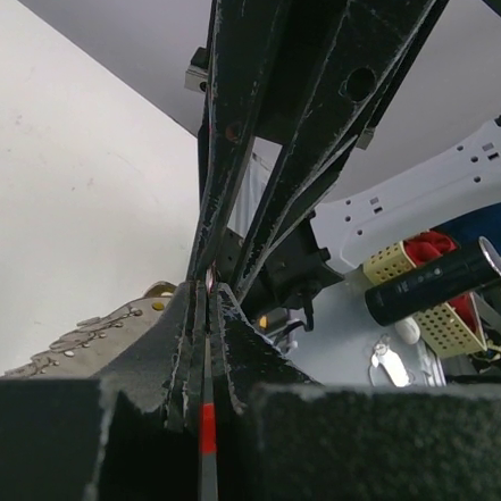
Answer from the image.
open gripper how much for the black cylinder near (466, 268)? 0.07m
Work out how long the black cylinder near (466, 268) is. 0.21m
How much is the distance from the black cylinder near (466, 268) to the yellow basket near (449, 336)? 0.24m
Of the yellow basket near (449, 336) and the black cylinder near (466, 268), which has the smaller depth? The black cylinder
